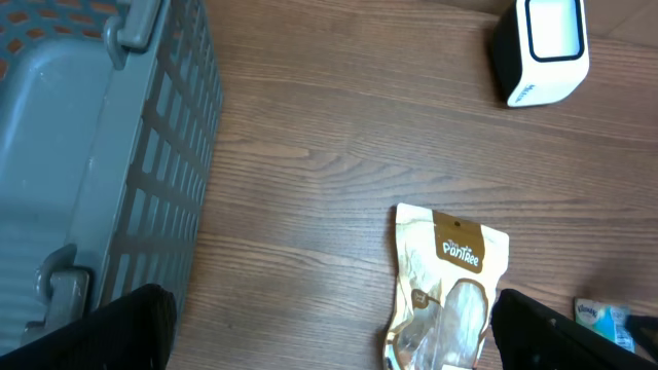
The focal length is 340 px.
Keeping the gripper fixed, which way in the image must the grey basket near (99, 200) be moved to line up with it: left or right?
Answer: right
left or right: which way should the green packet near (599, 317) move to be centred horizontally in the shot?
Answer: left
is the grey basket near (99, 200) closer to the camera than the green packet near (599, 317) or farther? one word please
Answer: closer
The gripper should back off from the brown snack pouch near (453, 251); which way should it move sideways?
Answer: left
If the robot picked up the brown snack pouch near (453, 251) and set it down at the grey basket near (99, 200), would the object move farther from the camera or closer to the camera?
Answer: closer
